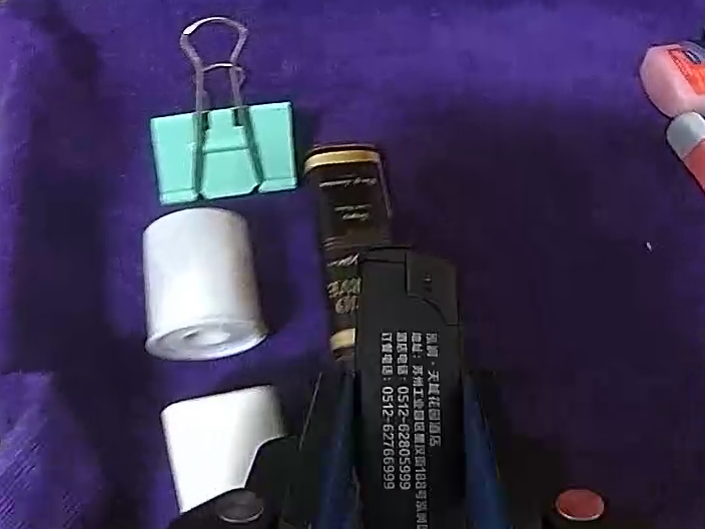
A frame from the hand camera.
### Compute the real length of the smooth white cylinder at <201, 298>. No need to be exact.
4 centimeters

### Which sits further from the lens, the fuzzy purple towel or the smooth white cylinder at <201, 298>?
the fuzzy purple towel

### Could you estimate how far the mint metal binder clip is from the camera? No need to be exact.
17 centimeters

